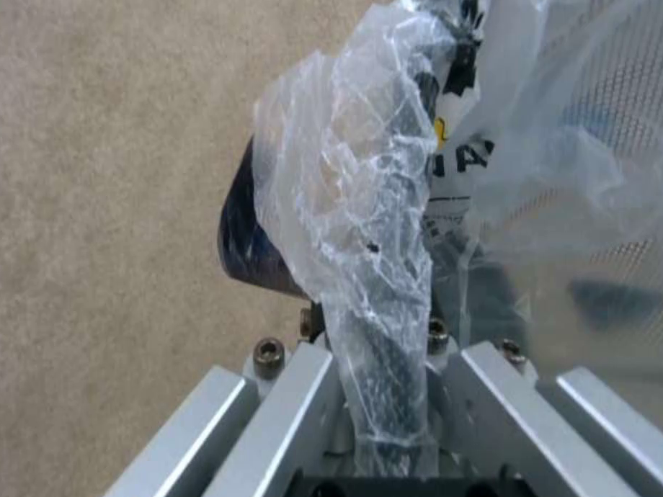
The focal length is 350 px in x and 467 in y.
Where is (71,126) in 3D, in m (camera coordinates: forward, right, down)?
(0.432, -0.323, -0.114)

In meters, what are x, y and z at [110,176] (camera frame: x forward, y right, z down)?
(0.429, -0.271, -0.067)

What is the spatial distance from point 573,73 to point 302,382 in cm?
20.3

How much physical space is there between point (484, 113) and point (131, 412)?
406 mm

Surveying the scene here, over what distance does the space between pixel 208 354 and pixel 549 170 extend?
36.6 centimetres

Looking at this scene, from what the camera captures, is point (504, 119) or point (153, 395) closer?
point (504, 119)

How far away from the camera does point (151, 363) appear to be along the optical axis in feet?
1.30

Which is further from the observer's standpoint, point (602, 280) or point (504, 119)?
point (602, 280)

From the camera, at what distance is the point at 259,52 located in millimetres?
503

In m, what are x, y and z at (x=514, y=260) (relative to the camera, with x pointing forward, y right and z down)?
(0.267, 0.140, 0.007)

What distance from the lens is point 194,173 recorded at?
44.9cm

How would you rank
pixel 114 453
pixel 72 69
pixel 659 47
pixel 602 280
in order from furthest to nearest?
pixel 72 69 → pixel 114 453 → pixel 602 280 → pixel 659 47

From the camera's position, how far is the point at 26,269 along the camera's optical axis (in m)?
0.39

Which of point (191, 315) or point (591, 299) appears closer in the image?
point (591, 299)

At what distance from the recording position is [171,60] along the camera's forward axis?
474 mm

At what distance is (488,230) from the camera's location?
0.26 m

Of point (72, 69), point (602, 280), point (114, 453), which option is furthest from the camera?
point (72, 69)

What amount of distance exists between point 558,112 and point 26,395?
0.51 meters

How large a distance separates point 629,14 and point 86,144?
519mm

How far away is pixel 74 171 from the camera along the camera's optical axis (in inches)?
16.62

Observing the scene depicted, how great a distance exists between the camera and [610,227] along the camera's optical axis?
220 mm

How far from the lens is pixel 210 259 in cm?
43.1

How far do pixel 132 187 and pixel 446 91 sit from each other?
0.43 metres
